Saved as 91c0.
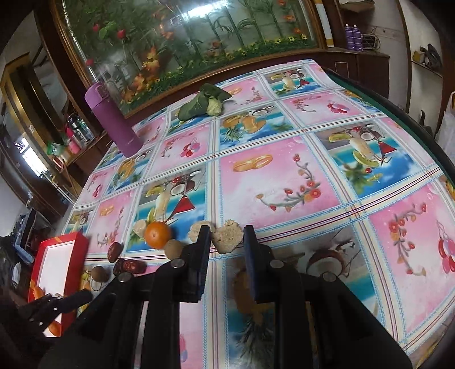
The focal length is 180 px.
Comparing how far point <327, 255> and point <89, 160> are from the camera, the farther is point <89, 160>.
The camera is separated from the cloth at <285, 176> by 0.195 m.
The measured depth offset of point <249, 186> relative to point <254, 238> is 0.104 m.
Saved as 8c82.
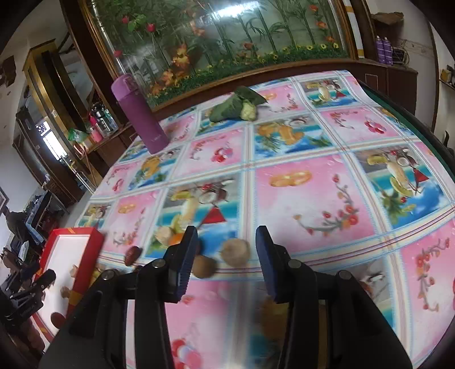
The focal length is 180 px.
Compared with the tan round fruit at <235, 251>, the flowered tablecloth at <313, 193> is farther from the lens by 0.029 m.
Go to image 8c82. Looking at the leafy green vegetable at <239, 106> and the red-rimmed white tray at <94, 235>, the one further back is the leafy green vegetable.
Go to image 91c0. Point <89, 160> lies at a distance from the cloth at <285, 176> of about 1.727 m.
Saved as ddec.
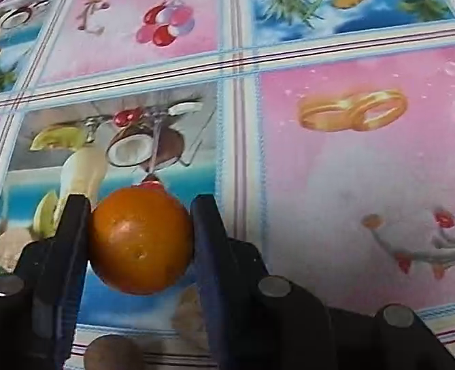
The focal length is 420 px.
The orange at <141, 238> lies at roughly 0.107 m from the camera.
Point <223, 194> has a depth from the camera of 0.184 m.
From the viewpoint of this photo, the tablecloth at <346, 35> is 0.216 m away.
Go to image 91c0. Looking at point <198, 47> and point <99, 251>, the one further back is point <198, 47>.
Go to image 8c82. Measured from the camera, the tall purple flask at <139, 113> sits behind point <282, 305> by 0.245 m.
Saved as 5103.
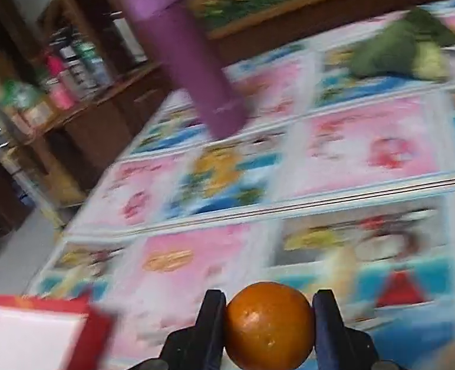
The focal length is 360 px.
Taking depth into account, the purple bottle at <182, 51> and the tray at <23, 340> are 0.350 m apart.
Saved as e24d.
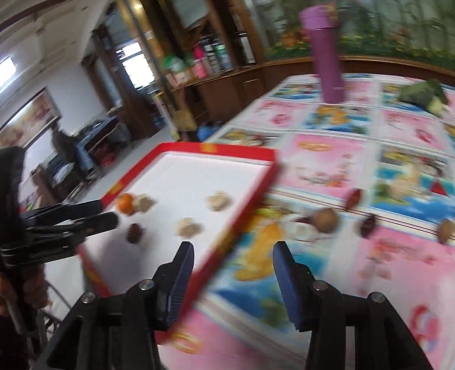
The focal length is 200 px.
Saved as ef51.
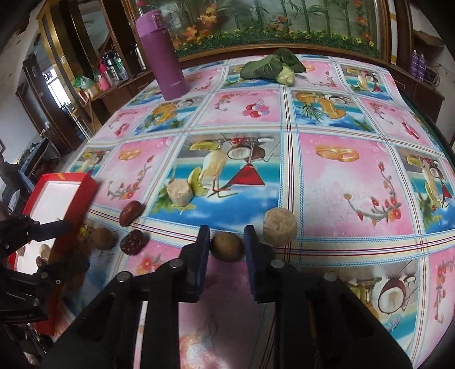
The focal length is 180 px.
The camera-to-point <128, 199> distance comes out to 0.185 m.
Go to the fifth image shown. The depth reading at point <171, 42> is 1.704 m.
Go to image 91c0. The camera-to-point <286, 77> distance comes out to 0.380 m.
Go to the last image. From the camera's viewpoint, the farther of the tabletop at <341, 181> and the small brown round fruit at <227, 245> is the tabletop.
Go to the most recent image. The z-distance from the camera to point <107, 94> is 1.165 m.
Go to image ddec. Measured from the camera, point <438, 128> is 0.176 m away.
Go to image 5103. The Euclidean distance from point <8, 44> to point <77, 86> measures 0.684 m.
